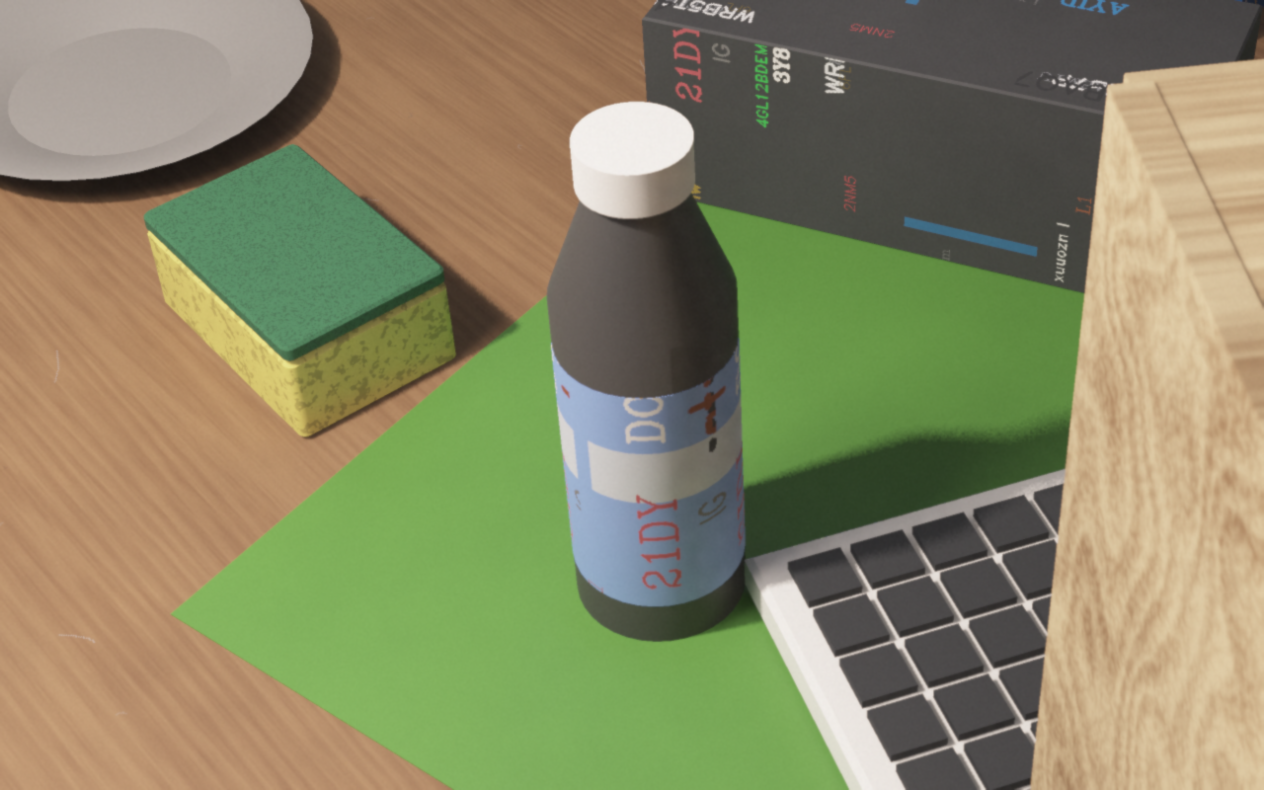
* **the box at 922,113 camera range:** 70.0 centimetres
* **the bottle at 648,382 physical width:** 4.8 centimetres
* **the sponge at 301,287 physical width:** 6.9 centimetres
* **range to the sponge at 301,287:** 68.4 centimetres
